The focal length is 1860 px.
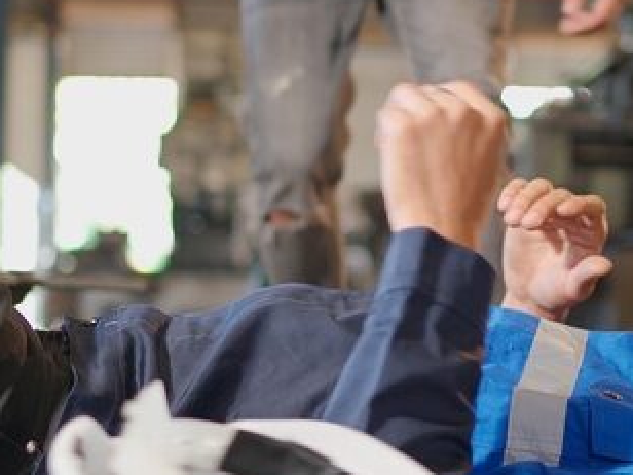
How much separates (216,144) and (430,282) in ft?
29.1

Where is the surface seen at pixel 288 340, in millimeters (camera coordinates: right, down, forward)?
(-22, 82, 1489)

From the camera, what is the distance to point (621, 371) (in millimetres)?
1505

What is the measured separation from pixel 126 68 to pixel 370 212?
6678 mm

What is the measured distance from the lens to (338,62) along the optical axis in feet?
8.89

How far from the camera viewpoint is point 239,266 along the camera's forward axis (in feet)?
33.9

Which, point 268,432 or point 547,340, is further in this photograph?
point 547,340

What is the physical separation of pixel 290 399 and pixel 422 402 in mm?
230

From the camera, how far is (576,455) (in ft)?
4.73

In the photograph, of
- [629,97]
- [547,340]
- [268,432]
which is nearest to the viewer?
[268,432]

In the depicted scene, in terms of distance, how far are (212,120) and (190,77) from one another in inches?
10.1

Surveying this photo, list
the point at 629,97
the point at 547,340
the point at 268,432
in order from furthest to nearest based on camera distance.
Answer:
the point at 629,97 > the point at 547,340 > the point at 268,432

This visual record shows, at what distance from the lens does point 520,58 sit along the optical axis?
1589cm

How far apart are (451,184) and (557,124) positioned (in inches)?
220

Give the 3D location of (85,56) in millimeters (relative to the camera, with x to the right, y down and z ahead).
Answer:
(-1885, -1483, 15413)

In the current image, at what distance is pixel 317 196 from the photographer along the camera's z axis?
2.68m

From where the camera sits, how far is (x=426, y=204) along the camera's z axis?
127cm

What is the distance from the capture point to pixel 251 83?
2729 mm

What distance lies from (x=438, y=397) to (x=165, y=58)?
14.2 meters

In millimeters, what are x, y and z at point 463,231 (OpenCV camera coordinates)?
(102, -4, 1281)

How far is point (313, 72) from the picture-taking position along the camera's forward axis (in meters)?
2.68
